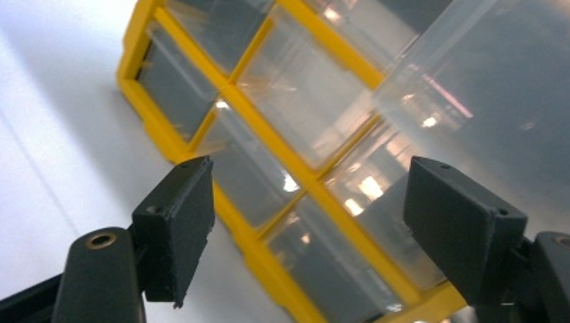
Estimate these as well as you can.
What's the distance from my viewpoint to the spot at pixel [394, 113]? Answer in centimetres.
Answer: About 20.1 cm.
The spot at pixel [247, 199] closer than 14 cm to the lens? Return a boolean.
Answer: false
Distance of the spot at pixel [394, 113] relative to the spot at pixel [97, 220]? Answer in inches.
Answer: About 9.6 in.
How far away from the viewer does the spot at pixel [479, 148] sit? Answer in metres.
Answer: It's 0.187 m away.
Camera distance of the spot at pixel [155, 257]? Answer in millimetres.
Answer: 70 mm or so.
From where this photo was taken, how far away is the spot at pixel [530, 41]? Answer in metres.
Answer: The spot at pixel [530, 41] sits about 0.165 m away.
